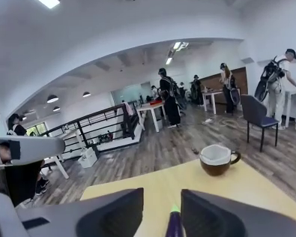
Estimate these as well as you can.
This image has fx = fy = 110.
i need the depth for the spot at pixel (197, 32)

2315 mm

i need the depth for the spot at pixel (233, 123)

2384 mm

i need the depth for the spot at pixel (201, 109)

4837 mm

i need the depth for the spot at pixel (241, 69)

3041 mm

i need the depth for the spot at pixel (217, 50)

3978 mm

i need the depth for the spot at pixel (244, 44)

2319 mm

